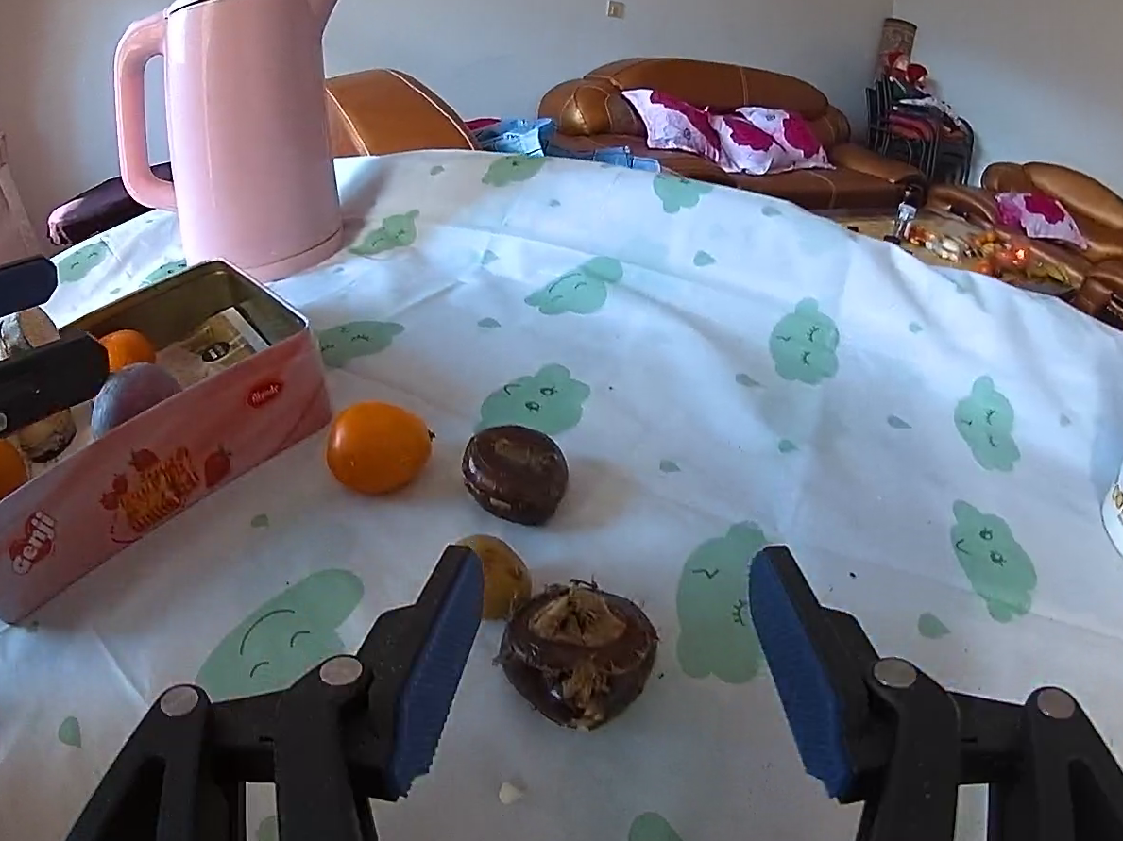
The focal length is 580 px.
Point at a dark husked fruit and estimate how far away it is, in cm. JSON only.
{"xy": [577, 655], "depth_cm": 14.0}
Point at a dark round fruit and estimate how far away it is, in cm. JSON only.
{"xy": [515, 472], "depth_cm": 20.1}
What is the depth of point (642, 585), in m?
0.189
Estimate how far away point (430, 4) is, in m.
1.955
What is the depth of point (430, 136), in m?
1.183
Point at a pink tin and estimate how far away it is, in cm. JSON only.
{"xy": [162, 455], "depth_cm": 17.5}
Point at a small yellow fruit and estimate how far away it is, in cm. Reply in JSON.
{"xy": [502, 568], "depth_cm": 16.6}
